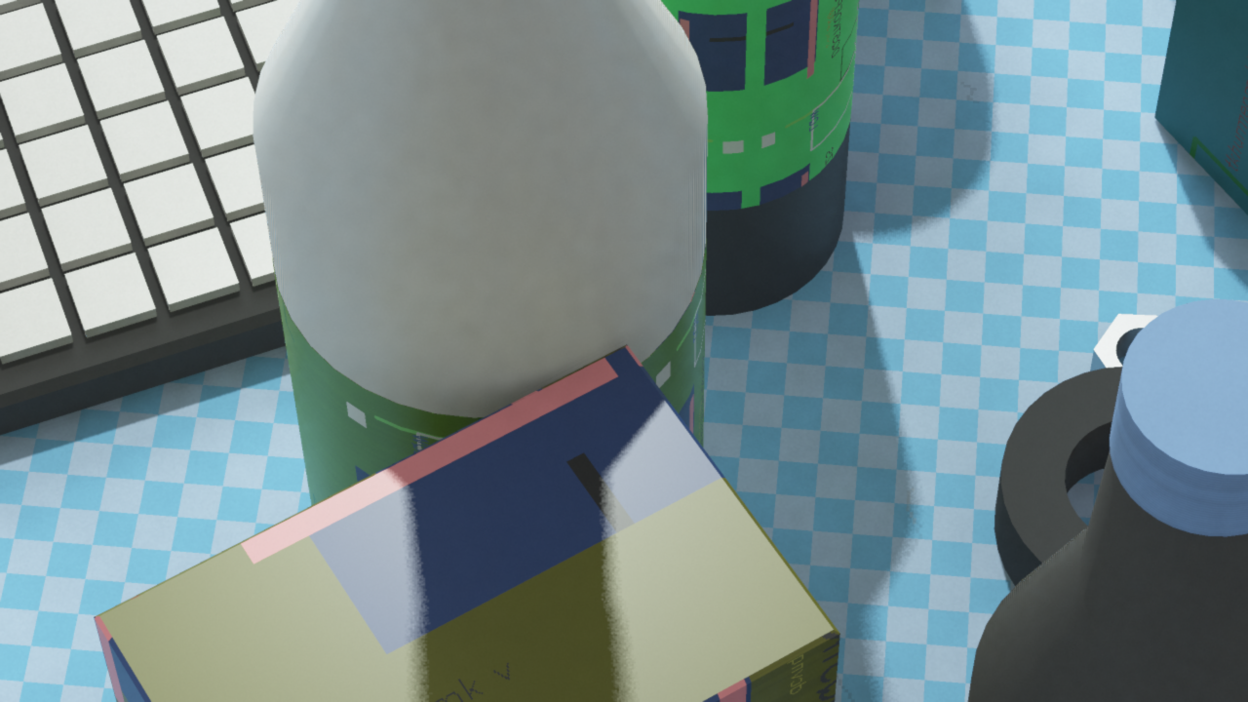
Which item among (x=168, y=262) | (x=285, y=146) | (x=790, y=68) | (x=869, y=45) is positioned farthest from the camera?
(x=869, y=45)

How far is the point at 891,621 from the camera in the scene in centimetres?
75.6

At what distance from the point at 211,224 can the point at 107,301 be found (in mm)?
31

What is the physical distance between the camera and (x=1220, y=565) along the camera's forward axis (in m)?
0.525

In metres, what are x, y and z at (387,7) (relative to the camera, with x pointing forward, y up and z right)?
(0.553, 0.053, -0.036)

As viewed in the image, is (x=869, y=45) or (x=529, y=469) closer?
(x=529, y=469)

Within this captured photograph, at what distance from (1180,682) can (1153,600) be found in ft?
0.067

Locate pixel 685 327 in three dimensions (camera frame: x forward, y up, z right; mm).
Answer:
(623, 4, 11)

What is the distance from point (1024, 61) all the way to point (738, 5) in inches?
5.81

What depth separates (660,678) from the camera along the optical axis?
1.857 feet

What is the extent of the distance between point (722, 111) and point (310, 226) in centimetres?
17.3

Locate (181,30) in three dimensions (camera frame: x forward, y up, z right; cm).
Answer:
(82.5, 7.4, -10.2)

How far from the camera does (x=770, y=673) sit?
0.568m

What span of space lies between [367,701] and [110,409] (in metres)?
0.238

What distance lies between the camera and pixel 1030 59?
839mm

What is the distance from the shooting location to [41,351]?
2.555 ft

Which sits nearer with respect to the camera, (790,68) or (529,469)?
(529,469)

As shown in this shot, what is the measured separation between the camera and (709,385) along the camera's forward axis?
2.589ft

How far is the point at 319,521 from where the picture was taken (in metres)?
0.583

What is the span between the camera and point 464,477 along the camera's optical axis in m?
0.587

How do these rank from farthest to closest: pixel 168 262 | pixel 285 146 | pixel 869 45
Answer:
pixel 869 45 → pixel 168 262 → pixel 285 146

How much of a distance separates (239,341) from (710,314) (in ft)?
0.343
